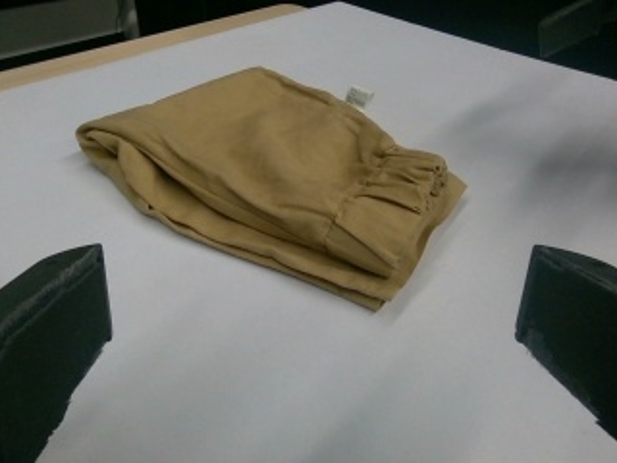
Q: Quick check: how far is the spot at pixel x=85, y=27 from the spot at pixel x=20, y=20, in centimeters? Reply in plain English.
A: Straight-line distance, the spot at pixel x=85, y=27 to the spot at pixel x=20, y=20: 23 cm.
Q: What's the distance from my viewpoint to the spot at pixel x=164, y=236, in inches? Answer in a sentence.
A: The estimated depth of the spot at pixel x=164, y=236 from the camera is 9 in.
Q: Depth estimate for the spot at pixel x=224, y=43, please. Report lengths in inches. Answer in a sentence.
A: The spot at pixel x=224, y=43 lies at roughly 18 in from the camera.
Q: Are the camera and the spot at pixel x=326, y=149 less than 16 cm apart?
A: No.
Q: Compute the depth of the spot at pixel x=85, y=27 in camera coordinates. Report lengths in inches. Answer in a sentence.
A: The spot at pixel x=85, y=27 is at a depth of 60 in.
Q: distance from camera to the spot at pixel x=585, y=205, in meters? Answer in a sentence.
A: Measured from the camera, the spot at pixel x=585, y=205 is 0.31 m away.
